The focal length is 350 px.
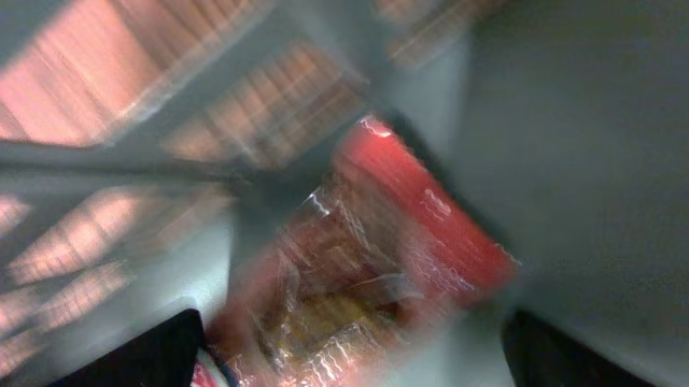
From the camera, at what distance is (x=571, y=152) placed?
0.089 m

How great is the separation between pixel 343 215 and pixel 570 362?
0.184 feet

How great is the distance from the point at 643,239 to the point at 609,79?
0.043m

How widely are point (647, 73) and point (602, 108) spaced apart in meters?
0.013

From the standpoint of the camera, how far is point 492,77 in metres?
0.090

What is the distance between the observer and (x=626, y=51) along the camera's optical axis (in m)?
0.085

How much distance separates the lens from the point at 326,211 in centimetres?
9.4

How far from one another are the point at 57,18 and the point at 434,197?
157 millimetres

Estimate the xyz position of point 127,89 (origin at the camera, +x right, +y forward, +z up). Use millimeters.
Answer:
(-85, 134, 40)

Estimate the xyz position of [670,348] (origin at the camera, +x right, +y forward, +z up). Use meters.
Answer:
(0.088, 0.095, -0.042)

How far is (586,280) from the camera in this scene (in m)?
0.094

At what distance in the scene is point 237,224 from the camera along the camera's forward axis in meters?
0.106

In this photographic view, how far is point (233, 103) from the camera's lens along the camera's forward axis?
11.1cm

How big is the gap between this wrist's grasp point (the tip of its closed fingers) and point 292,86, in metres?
0.069

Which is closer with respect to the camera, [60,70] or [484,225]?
[484,225]

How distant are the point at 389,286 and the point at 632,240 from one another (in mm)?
65

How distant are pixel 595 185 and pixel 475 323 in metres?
0.049

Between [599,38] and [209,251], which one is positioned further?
[209,251]

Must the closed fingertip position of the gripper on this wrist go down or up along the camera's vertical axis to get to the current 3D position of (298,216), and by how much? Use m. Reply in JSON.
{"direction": "up", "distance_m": 0.027}

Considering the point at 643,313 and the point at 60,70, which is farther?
the point at 60,70

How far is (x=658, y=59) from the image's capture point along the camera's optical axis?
8.4 cm

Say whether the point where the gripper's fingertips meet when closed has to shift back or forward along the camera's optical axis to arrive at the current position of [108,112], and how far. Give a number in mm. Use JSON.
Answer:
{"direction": "forward", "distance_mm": 41}

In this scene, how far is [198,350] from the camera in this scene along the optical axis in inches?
3.49

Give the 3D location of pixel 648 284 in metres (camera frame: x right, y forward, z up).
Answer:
(0.081, 0.093, -0.024)

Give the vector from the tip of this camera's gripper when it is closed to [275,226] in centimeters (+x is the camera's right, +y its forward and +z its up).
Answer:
(-2.0, 0.8, 2.4)
